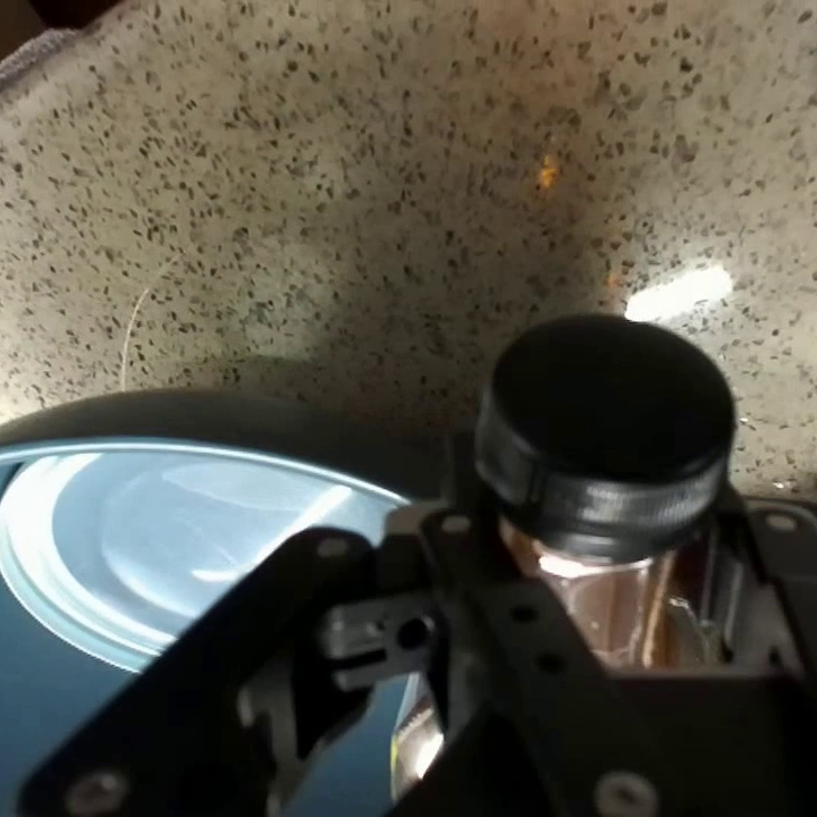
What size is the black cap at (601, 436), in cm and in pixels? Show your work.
Actual span ≈ 3.8 cm
Edge pixels: (481, 409), (727, 466)
Apparent span = √((727 - 481)² + (466 - 409)²) = 253 px
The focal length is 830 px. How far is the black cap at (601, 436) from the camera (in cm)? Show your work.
Distance = focal length × actual span / apparent span = 830 × 3.8 / 253 = 12.5 cm
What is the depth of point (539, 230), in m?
0.286
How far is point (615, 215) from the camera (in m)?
0.279
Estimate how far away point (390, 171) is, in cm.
28.4
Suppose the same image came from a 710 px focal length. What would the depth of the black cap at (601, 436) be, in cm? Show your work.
Distance = focal length × actual span / apparent span = 710 × 3.8 / 253 = 10.7 cm
